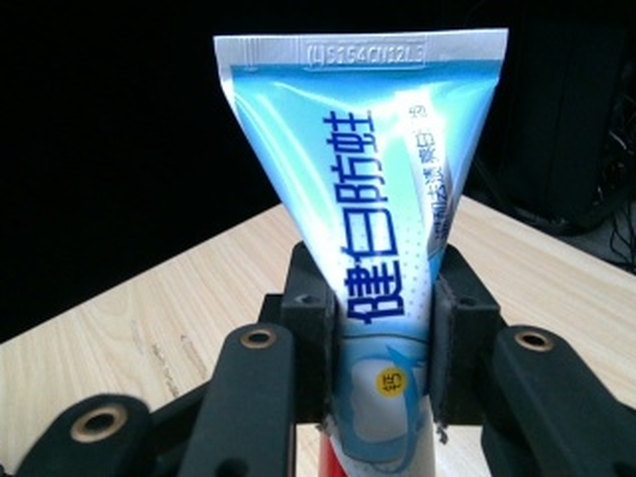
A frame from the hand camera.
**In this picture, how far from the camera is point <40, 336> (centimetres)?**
The z-distance from the camera to point <40, 336> is 41.0 cm.

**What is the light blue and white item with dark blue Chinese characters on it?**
A toothpaste tube

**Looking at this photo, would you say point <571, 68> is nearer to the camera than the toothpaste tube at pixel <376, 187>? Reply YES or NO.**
NO

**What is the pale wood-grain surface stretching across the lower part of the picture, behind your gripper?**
A wooden tabletop

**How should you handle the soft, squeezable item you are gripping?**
Hold it with gentle, steady pressure so that its contents aren't squeezed out.

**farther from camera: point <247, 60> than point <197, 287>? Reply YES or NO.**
NO

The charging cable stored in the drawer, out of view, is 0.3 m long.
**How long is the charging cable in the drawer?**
The charging cable in the drawer is 0.3 m long.

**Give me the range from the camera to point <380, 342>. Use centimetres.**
The photo places point <380, 342> at a depth of 8.1 cm.

